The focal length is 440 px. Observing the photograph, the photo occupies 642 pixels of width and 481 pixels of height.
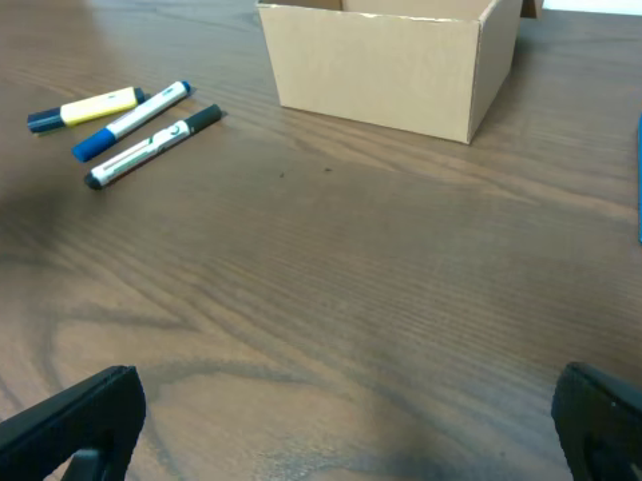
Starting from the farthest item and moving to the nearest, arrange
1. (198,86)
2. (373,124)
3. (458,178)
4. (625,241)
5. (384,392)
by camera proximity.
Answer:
(198,86) → (373,124) → (458,178) → (625,241) → (384,392)

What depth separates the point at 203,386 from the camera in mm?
244

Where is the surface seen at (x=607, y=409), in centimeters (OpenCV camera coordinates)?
(5.1, 3.0, 7.3)

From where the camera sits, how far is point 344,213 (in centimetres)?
32.0

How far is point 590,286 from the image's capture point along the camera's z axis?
0.809 ft

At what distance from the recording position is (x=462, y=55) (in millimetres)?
300

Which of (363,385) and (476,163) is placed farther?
(476,163)

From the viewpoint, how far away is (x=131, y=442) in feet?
0.313

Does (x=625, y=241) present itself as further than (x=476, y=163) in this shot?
No

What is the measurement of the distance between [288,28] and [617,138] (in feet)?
0.925

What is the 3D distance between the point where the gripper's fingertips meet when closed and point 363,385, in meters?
0.143

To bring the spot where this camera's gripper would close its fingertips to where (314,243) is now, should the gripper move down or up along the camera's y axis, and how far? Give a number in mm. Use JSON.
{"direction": "up", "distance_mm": 32}

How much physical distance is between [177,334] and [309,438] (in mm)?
106

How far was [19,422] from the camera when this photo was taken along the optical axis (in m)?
0.069

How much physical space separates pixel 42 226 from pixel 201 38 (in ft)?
1.151

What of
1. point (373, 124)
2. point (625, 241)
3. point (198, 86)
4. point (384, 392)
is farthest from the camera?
point (198, 86)

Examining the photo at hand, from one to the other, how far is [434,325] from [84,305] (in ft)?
0.749

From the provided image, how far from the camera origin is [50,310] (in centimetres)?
30.0

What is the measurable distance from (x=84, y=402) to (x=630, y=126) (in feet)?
1.354

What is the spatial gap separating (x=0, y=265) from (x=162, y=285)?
0.140 m

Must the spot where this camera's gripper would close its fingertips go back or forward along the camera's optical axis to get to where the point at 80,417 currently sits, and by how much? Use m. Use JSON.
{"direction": "back", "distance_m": 0.017}

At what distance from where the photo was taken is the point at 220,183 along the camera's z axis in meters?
0.365

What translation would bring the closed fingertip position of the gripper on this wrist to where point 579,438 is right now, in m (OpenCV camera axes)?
(0.045, 0.004, -0.013)

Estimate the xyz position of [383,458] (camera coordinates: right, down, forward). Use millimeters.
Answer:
(30, 104, 204)

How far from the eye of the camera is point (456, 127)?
1.133 ft

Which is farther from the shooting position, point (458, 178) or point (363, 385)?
point (458, 178)

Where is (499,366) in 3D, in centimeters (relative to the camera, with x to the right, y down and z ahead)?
(9.5, 6.7, 22.4)
